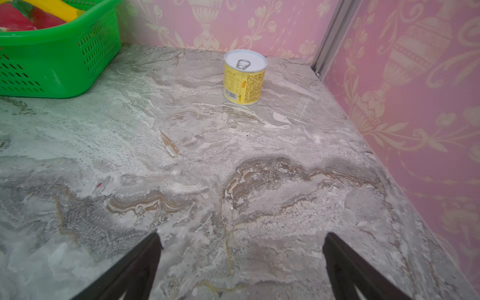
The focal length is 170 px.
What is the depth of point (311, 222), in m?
0.19
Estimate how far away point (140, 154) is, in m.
0.22
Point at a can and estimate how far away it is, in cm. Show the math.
Position in the image: (245, 77)
Edge pixels: (224, 77), (264, 77)
Span in the image = 264 - 224 = 40 px
Actual span ~ 6.8 cm
Distance from the camera = focal length * actual span / span in the image = 170 * 6.8 / 40 = 28.9 cm
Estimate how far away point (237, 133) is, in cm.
26.3
